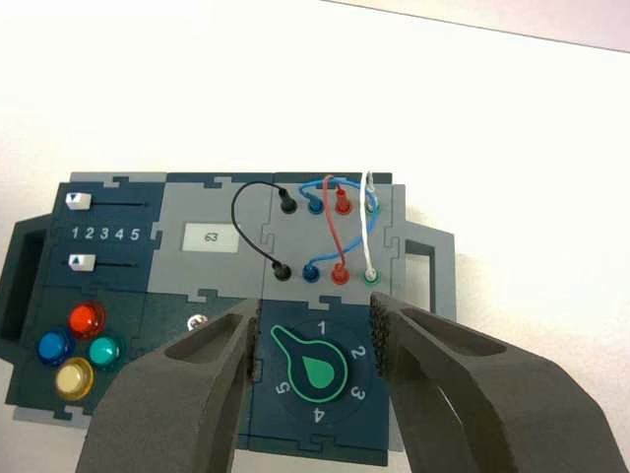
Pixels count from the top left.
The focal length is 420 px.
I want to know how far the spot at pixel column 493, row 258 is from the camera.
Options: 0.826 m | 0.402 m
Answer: 0.402 m
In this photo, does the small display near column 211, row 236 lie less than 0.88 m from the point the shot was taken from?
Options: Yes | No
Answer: Yes
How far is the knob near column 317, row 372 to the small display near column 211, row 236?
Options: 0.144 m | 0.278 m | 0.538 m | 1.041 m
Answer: 0.144 m
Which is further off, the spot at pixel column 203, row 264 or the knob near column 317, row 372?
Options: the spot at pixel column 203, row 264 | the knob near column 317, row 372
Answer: the spot at pixel column 203, row 264
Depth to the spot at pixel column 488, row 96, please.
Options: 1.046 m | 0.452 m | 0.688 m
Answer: 0.452 m
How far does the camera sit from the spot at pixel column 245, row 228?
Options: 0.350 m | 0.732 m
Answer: 0.350 m
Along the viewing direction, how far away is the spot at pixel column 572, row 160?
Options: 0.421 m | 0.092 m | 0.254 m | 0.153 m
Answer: 0.421 m
